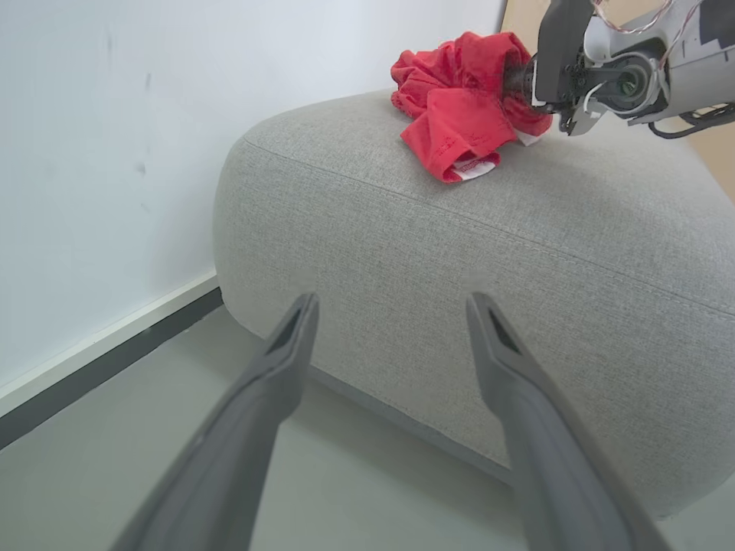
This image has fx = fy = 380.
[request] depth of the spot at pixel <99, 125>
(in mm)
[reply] The camera is 387 mm from the spot at pixel <99, 125>.
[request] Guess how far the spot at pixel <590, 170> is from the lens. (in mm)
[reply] 325 mm, roughly.
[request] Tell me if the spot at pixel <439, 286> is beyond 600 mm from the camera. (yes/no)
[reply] no
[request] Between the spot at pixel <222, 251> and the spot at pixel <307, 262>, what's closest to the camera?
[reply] The spot at pixel <307, 262>.
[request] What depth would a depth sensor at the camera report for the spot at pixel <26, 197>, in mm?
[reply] 353 mm from the camera.
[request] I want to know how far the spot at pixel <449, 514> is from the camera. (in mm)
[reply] Roughly 395 mm.
